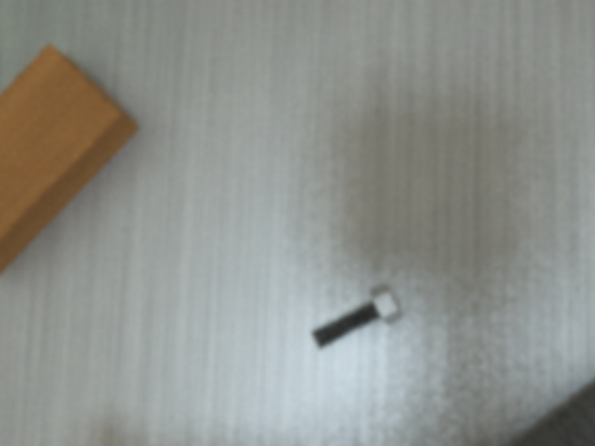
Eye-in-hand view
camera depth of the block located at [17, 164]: 7.4 inches
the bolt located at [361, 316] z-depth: 7.2 inches
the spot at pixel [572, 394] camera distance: 7.1 inches
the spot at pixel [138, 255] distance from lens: 7.8 inches
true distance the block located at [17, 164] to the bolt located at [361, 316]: 3.5 inches
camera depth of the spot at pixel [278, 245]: 7.6 inches
